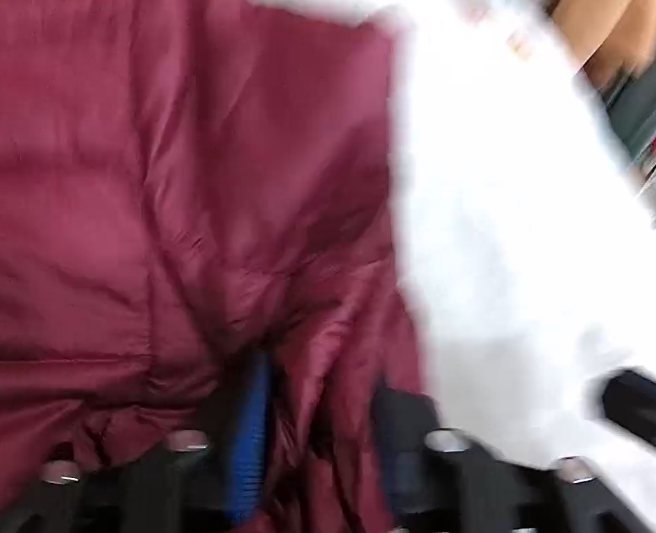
Does the maroon quilted jacket at [54, 213] sit beyond the 7 cm mark from the camera? Write 1 for yes and 0 for no.

1

how far is the pale flowered blanket at [512, 187] from the maroon quilted jacket at [54, 213] in real life
Give it in cm.

It comes to 31.4 cm.

how far away is the pale flowered blanket at [512, 187] from the camera in this shot
Give it in cm.

Around 31.8 cm.

What's the camera depth reading for the point at [135, 224], in cm?

It's 14.7 cm away.

I'd like the distance from the camera to the point at [220, 504]. Give it in cm.

Somewhere near 6.4 cm.

